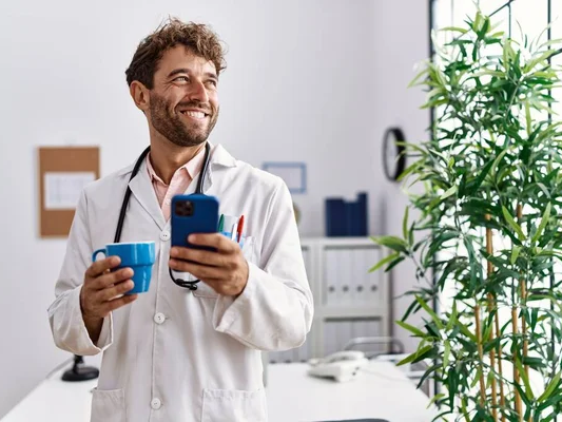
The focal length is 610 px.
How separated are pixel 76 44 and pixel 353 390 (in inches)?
112

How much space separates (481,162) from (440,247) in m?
0.28

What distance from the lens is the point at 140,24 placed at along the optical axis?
3989mm

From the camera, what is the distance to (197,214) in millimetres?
1107

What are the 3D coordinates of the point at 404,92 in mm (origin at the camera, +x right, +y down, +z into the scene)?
(718, -691, 3579)

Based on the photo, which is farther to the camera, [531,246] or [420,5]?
[420,5]

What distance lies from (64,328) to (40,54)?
3.03 metres

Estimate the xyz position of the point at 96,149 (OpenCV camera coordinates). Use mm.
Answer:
(-1182, -395, 3925)

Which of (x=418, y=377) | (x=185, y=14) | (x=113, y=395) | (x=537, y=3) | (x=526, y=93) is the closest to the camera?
(x=113, y=395)

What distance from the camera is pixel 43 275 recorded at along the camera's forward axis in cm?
385

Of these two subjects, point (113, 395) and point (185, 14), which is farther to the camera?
point (185, 14)

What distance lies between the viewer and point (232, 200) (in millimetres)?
1487

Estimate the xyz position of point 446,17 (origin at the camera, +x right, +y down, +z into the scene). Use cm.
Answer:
(83, -97, 310)

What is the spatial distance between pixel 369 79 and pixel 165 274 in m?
3.08

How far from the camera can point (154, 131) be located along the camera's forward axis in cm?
153

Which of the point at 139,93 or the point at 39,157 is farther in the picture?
the point at 39,157

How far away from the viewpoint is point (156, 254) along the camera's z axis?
56.0 inches

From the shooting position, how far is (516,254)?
5.13 ft

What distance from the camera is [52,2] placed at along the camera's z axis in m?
3.90

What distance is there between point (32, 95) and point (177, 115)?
2802 mm

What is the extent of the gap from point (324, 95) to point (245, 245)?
9.45 feet

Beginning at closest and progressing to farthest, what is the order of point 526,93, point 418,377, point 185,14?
point 526,93, point 418,377, point 185,14

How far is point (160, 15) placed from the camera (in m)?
3.99
